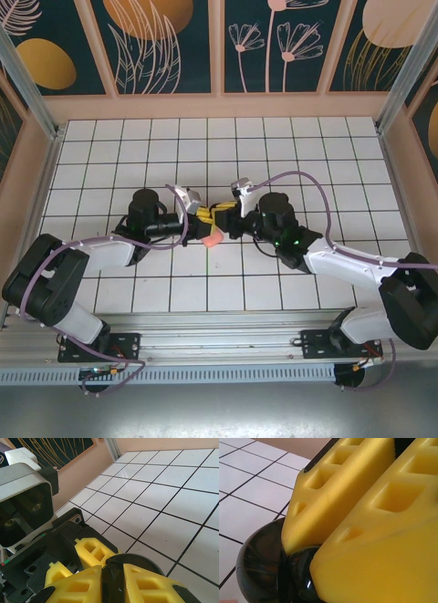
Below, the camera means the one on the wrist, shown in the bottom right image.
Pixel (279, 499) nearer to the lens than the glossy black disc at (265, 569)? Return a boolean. false
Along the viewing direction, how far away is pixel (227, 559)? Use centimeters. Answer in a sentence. Relative to the camera, pixel (227, 559) sits at a depth of 28.9 cm.
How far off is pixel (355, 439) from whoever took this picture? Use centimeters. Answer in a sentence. In camera coordinates, pixel (355, 439) has a depth of 9.4 cm.
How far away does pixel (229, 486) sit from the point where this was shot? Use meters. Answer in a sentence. The estimated depth of pixel (229, 486) from the camera is 0.429 m.
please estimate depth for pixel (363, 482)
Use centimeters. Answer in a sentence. In camera coordinates, pixel (363, 482) has a depth of 8.4 cm.
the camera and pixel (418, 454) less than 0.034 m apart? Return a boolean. false
